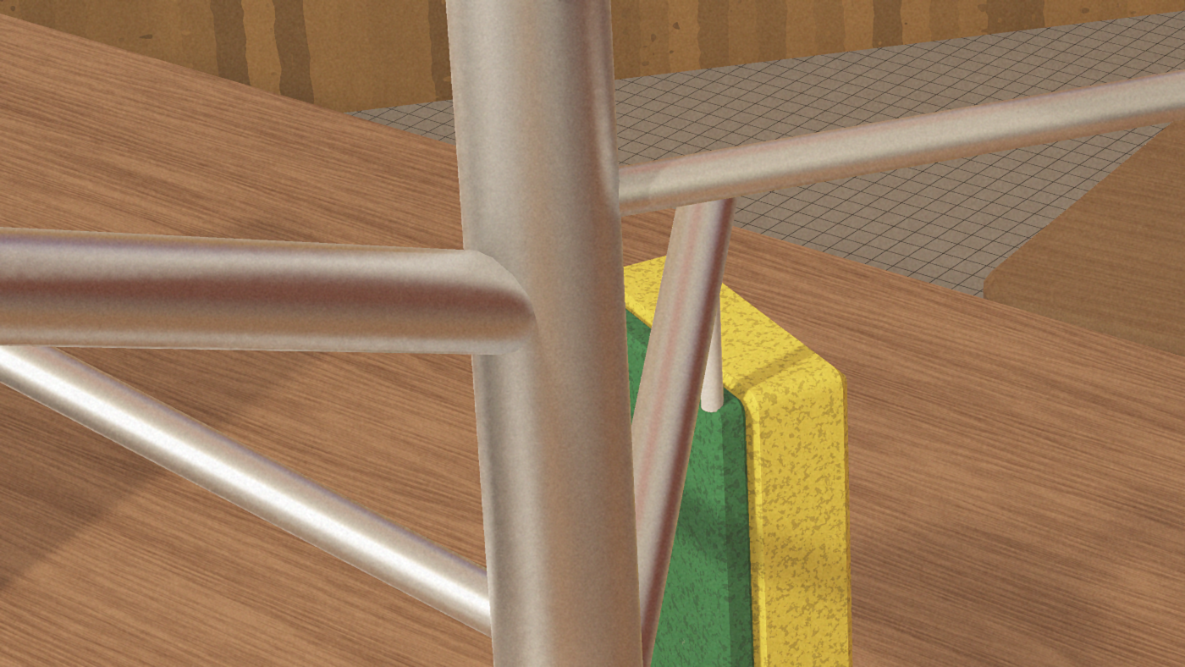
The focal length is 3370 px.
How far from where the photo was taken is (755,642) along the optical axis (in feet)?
1.883

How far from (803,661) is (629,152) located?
8.451 ft

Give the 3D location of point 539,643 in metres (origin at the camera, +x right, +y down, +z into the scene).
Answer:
(-0.007, 0.039, 0.421)

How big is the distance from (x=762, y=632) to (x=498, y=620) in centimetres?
15.4

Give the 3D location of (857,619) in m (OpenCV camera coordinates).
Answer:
(0.067, 0.072, 0.855)

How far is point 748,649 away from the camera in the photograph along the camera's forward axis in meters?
0.572

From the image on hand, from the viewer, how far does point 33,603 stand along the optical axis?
0.881 meters

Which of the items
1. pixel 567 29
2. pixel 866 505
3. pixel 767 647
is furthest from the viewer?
pixel 866 505

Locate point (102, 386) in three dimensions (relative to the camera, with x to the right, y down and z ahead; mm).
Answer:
(-65, 7, 451)

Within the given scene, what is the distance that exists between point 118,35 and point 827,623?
105.18 inches

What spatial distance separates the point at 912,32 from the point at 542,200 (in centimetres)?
298.3

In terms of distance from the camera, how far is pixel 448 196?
43.23 inches

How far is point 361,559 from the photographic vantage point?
43.8 cm

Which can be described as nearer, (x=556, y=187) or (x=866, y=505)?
(x=556, y=187)

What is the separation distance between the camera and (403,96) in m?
3.268

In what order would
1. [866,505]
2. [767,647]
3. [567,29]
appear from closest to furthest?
[567,29] → [767,647] → [866,505]

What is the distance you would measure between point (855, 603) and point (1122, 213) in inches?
42.13

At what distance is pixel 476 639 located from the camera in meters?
0.855

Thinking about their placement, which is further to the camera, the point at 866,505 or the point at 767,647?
the point at 866,505

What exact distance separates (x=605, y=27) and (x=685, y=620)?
21.1cm

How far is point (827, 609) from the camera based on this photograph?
577 millimetres

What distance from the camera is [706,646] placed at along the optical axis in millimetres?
577
